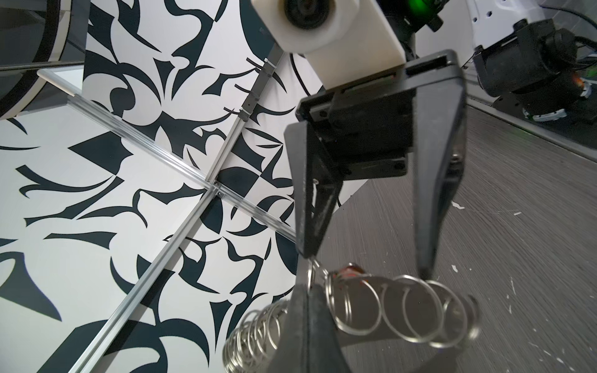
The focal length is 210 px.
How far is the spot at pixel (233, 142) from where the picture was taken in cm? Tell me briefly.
From the lens, the spot at pixel (233, 142) is about 72.2cm away.
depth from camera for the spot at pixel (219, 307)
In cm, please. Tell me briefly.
Relative to the camera, the spot at pixel (219, 307) sits at a depth of 58.9cm.
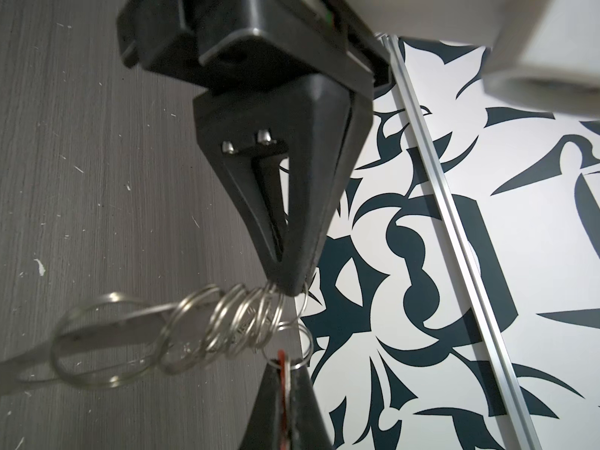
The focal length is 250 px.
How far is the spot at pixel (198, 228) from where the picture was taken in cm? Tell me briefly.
From the lens, the spot at pixel (198, 228) is about 42.9cm away.
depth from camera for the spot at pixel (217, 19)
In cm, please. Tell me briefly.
Relative to the camera, the spot at pixel (217, 19) sits at a depth of 6.0cm.
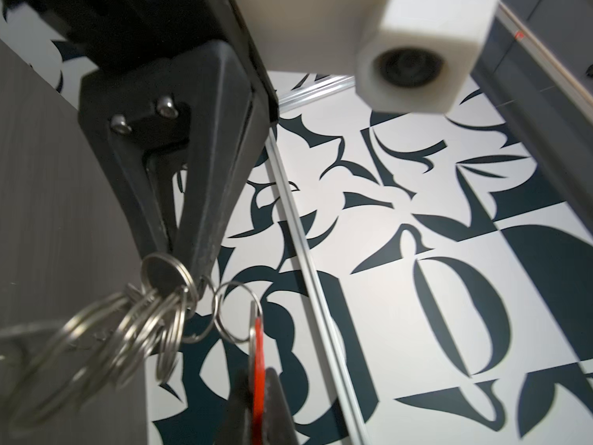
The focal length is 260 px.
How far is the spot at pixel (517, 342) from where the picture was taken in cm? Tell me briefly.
From the lens, the spot at pixel (517, 342) is about 54.4cm away.
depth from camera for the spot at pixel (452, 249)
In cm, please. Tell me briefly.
Relative to the camera, the spot at pixel (452, 249) sits at a depth of 61.2cm.
